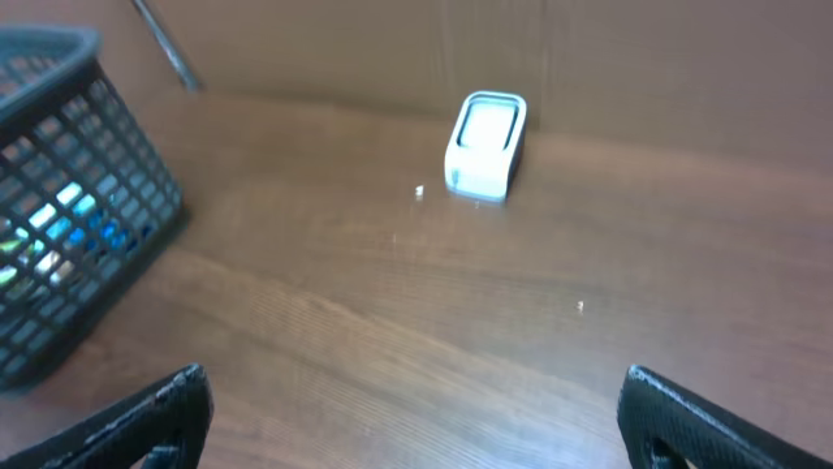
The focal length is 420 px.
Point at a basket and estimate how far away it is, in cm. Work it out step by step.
Position in the image: (91, 197)
Endpoints: (90, 30), (90, 327)
Span in pixels = 327 − 30 = 297 px
Physical span ≈ 37.8 cm
Depth = focal length × physical span / span in pixels = 420 × 37.8 / 297 = 53.5 cm
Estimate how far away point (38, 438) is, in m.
0.491
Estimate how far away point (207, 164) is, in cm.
77.5
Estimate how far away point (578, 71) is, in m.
0.567
